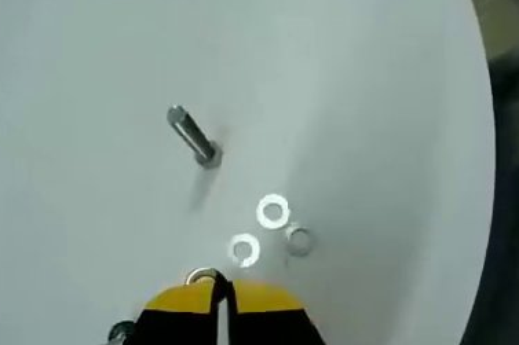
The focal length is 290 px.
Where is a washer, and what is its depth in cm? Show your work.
Pixel: (271, 201)
Edges: (273, 194), (273, 228)
Span in the image = 228 - 194 = 34 px
Real span ~ 2.0 cm
Depth = focal length * real span / span in the image = 290 * 2.0 / 34 = 17.1 cm
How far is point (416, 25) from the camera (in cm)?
17.9
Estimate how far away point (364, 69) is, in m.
0.179
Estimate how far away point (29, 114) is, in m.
0.238
